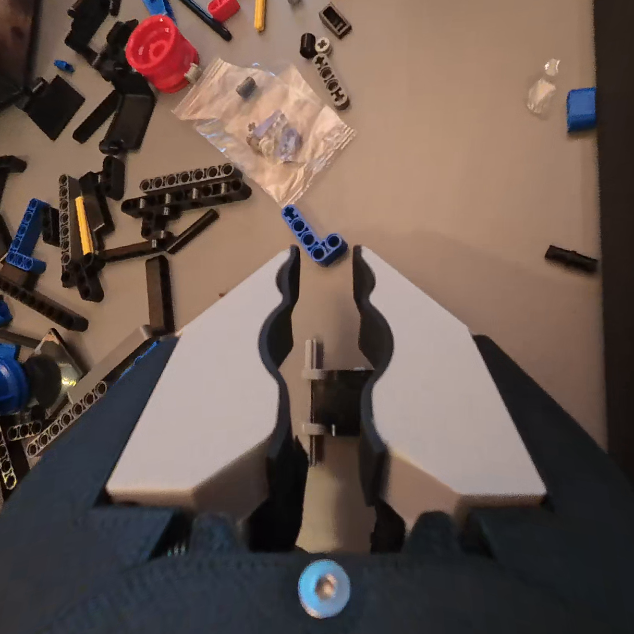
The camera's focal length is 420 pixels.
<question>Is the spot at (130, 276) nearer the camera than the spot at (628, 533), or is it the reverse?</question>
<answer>the spot at (628, 533)</answer>
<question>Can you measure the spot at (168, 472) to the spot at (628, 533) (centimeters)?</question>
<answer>approximately 6.7 cm</answer>
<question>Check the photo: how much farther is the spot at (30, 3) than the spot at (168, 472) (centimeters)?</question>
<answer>approximately 20.6 cm</answer>
